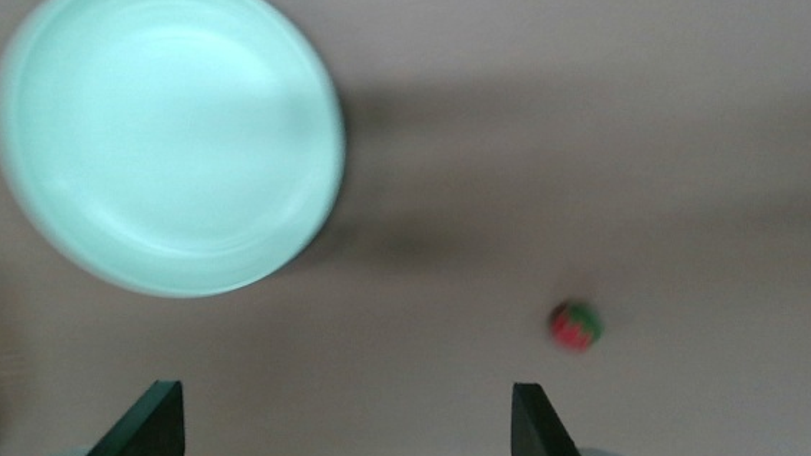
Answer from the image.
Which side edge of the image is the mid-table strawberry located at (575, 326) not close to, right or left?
left
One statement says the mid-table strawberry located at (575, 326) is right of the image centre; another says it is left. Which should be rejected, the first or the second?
the second
